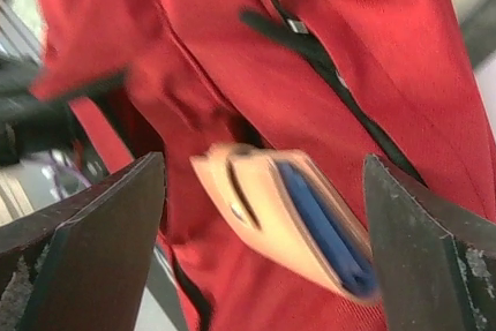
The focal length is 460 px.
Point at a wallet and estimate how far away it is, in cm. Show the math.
Pixel: (275, 197)
Endpoints: (229, 144), (364, 304)
Size in the image = √((364 − 229)² + (304 − 144)²) = 209 px
Physical size ≈ 9.1 cm
Distance = focal length × physical size ÷ size in the image = 460 × 9.1 ÷ 209 = 20.0 cm
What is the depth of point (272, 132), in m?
0.189
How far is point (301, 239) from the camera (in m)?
0.181
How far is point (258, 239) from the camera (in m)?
0.233
